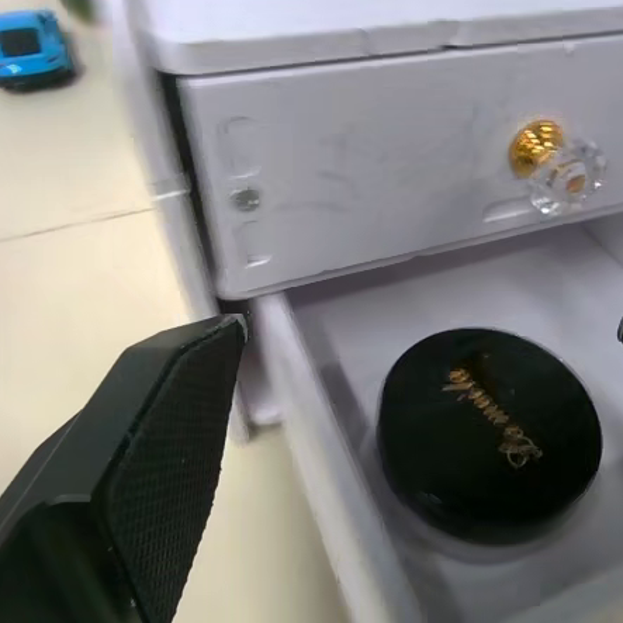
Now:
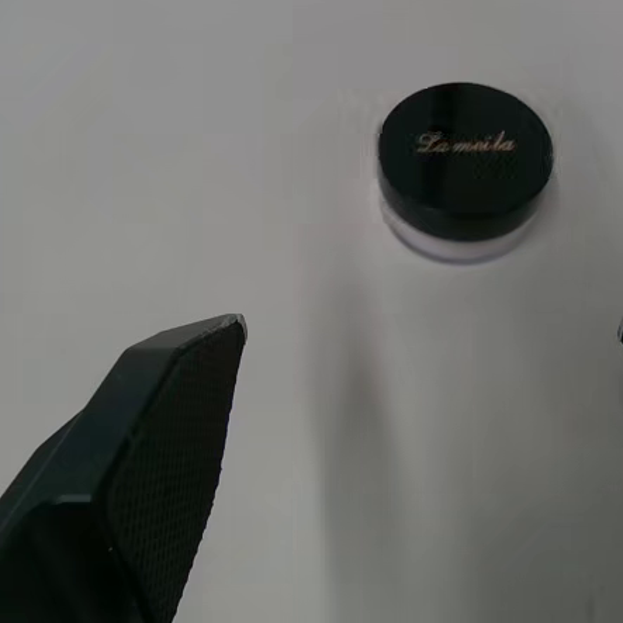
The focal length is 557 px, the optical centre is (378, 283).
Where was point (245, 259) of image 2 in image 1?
out of view
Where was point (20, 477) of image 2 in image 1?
on the gripper
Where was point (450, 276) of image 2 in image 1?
out of view
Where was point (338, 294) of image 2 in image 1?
out of view
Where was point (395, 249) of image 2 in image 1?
out of view
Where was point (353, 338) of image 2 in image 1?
out of view
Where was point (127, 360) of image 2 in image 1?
on the gripper
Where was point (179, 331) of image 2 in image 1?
on the gripper
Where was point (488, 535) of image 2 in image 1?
out of view
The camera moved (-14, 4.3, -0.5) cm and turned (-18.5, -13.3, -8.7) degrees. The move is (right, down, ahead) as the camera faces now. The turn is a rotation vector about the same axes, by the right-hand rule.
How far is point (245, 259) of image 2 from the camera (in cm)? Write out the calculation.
Match in image 1: out of view, so can't triangulate
Depth ≈ 17.9 cm
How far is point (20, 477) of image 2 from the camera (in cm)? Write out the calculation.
Match in image 1: it moves with the camera, so can't triangulate
Depth ≈ 5.8 cm
